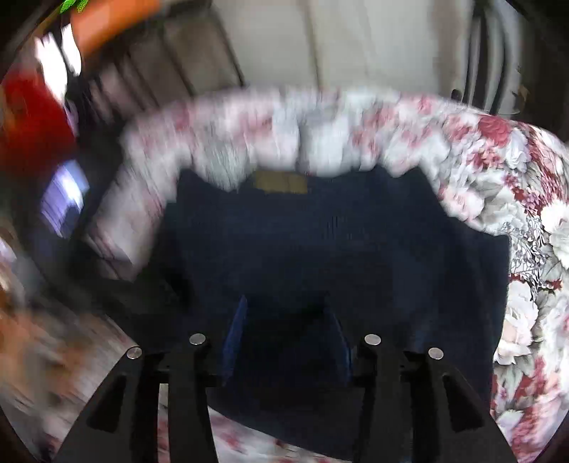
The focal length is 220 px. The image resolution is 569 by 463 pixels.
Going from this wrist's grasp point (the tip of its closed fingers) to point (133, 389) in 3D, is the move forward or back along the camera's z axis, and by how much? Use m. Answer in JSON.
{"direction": "back", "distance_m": 0.085}

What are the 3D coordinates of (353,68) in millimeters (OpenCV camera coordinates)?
(188, -490, 468)

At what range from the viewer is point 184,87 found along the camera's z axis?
680 millimetres

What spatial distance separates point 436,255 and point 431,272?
0.017 meters

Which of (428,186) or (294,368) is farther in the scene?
(428,186)

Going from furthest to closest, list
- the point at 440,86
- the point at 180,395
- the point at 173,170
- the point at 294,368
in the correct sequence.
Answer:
the point at 440,86 > the point at 173,170 > the point at 294,368 > the point at 180,395

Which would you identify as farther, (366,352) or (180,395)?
(366,352)

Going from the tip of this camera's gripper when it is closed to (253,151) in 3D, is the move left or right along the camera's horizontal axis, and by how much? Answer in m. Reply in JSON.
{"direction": "left", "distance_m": 0.037}

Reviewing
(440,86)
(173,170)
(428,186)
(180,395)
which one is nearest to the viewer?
(180,395)

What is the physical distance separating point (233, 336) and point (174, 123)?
0.341 m

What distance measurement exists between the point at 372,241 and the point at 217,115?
258 mm

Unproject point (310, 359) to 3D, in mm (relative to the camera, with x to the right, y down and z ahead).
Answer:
(14, 77, 125)

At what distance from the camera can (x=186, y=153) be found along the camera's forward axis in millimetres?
247

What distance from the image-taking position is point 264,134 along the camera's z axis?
0.700 ft

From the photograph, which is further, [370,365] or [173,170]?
[173,170]

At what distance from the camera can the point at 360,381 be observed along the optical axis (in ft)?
0.204

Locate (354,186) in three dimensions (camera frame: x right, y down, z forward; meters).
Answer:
(0.057, -0.045, 0.179)

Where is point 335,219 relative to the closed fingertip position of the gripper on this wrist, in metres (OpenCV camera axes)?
(0.036, -0.051, 0.037)

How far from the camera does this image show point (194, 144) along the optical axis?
0.249 m

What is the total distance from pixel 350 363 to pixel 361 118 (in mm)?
197

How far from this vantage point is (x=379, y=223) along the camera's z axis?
0.526 feet

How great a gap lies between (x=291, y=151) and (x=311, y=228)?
0.086m

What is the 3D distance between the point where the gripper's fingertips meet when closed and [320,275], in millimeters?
30

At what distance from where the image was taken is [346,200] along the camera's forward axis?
17.3cm

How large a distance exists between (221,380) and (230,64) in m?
0.848

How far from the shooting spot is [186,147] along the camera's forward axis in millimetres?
251

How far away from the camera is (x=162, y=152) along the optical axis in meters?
0.263
